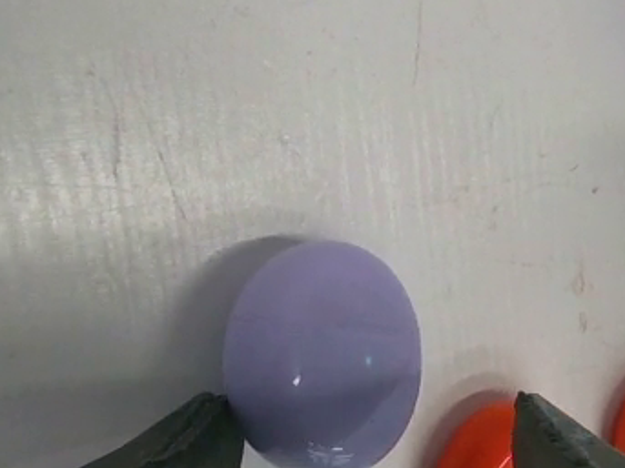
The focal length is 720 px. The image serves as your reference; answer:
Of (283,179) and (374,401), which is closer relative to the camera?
(374,401)

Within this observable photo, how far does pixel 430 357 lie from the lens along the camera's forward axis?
18.2cm

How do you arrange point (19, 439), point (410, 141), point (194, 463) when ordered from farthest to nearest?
point (410, 141) > point (19, 439) > point (194, 463)

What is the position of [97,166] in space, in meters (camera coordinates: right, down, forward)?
(-0.039, -0.012, 0.137)

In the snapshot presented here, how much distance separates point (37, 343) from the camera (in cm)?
13.3

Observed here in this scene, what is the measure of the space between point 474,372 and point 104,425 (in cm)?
9.9

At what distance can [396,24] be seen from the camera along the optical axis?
170 mm

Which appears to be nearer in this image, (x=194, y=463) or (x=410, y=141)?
(x=194, y=463)

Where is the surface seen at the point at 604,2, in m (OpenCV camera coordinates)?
(0.084, -0.066, 0.206)

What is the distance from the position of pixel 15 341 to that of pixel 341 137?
0.080m

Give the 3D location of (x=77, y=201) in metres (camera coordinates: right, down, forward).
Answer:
(-0.043, -0.006, 0.136)

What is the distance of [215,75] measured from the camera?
148 mm

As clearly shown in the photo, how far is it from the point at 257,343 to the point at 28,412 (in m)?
0.044

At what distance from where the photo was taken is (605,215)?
0.702 ft

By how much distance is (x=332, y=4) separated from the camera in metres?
0.161

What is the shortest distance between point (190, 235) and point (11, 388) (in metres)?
0.044

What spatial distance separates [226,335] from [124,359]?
0.021 meters

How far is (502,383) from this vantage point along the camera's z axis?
0.643 ft

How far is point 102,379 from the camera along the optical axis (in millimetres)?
139

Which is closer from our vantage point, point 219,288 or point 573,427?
point 573,427

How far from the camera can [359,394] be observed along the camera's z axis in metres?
0.134

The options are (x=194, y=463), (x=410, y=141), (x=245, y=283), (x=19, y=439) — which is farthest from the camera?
(x=410, y=141)

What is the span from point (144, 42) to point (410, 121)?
6.4 cm
